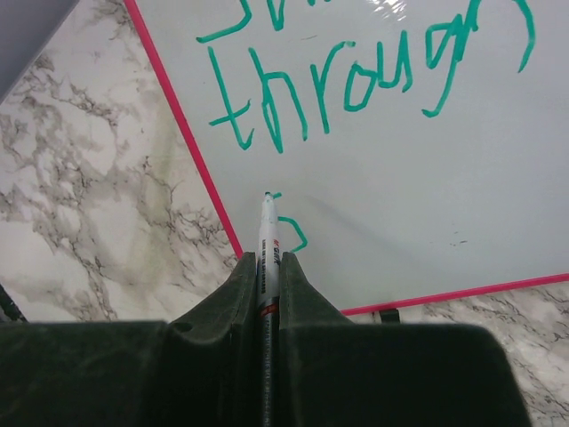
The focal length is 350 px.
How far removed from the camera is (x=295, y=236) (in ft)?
0.789

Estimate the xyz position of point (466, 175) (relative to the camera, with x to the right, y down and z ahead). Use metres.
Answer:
(0.109, -0.024, 0.210)

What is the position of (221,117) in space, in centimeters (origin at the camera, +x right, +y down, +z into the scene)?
(-3.9, -5.8, 20.7)

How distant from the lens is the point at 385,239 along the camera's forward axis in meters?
0.236

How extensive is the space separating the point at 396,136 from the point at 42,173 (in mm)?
415

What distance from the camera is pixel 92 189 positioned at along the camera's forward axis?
1.269ft

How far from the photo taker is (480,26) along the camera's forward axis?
6.80 inches

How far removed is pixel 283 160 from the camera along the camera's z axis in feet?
0.709

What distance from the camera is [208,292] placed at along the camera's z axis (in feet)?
1.066

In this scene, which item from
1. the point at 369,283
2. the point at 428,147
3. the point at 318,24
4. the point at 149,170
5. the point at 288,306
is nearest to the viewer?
the point at 288,306

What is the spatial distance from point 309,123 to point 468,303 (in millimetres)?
186

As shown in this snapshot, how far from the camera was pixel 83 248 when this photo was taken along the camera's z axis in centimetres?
37.4

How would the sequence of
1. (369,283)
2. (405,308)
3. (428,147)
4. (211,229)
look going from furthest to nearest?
1. (211,229)
2. (405,308)
3. (369,283)
4. (428,147)

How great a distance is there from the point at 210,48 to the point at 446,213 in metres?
0.174

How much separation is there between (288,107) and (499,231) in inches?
6.20

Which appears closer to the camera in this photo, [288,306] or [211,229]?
[288,306]

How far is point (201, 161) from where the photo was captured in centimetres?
22.1

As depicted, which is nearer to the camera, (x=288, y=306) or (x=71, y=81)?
(x=288, y=306)

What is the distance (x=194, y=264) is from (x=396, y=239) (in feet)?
0.633

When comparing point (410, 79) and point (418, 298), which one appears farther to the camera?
point (418, 298)

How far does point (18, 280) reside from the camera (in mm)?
389

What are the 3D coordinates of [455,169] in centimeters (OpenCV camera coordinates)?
(10.2, -2.8, 20.9)

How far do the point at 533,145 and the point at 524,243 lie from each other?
0.067 meters
